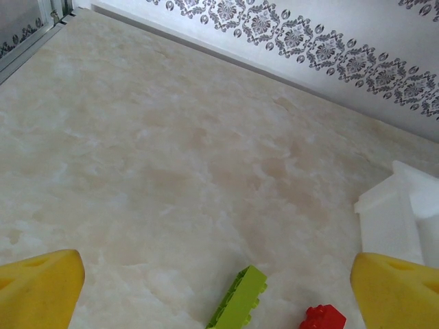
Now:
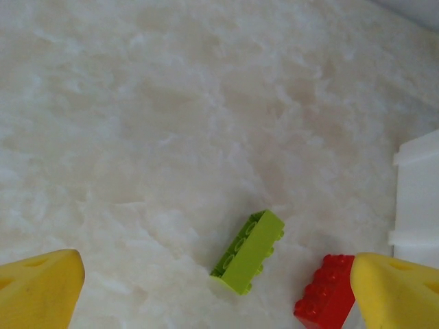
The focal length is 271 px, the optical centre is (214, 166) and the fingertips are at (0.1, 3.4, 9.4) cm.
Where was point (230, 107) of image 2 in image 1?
[217, 182]
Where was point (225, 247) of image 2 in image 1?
[218, 302]
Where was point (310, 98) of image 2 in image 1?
[282, 173]
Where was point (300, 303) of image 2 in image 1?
out of view
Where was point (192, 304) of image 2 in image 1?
out of view
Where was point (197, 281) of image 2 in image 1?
out of view
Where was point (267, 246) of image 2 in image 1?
[253, 297]
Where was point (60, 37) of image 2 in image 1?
[84, 133]
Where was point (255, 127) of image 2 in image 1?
[238, 198]
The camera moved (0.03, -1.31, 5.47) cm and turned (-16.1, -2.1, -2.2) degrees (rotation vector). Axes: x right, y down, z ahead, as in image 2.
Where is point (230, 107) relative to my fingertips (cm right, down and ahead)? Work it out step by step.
In image 1: (217, 182)
Lens distortion: small
Corrected for the turn = (217, 182) rotated by (16.1, 2.1, 2.2) degrees = (228, 105)
Disparity in x = 228 − 230 = -2 px, too small to triangulate
Estimated depth ≈ 26.6 cm
Right of the camera = (x − centre x) × depth ÷ focal length = (230 − 214) × 26.6 ÷ 271 = 1.6 cm
Down from the camera = (y − centre y) × depth ÷ focal length = (107 − 166) × 26.6 ÷ 271 = -5.8 cm
From the fingertips = (right, down, depth) − fingertips = (1.6, -5.8, 26.6) − (0.1, 3.4, 9.4) = (1.5, -9.2, 17.2) cm
Between the fingers? no
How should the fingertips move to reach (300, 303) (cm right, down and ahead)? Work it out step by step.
In image 1: out of view, so can't triangulate
Estimated depth ≈ 21.7 cm
Right of the camera ≈ 7.0 cm
Down from the camera ≈ 11.1 cm
From the fingertips = (right, down, depth) − fingertips = (7.0, 11.1, 21.7) − (0.1, 3.4, 9.4) = (6.9, 7.7, 12.3) cm
Between the fingers? no
